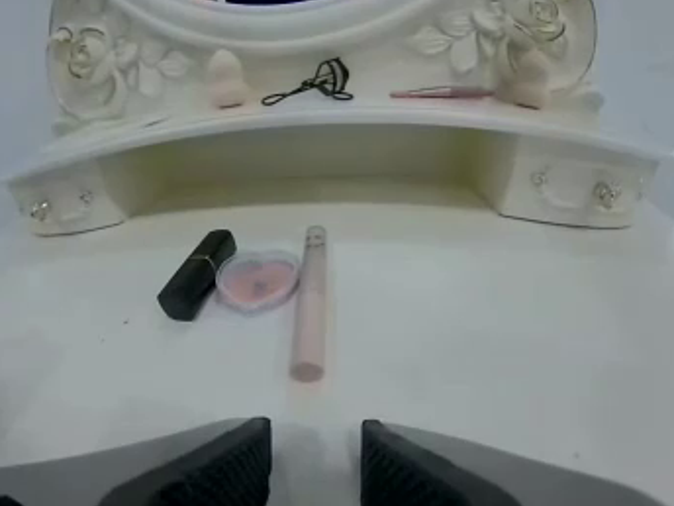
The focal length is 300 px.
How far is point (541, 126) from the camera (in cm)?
17.2
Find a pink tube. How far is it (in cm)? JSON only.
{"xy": [312, 299], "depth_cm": 16.2}
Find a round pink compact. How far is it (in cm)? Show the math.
Location: (255, 279)
Edges: (216, 281), (296, 281)
Size in pixels = 296 - 216 = 80 px
Real size: about 5.0 cm
Distance from the camera = focal length * real size / size in pixels = 300 * 5.0 / 80 = 18.8 cm
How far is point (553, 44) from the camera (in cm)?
20.4
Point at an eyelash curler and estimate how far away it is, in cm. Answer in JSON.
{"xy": [312, 83], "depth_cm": 26.0}
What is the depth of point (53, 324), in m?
0.173
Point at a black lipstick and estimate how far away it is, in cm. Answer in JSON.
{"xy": [196, 271], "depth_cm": 17.3}
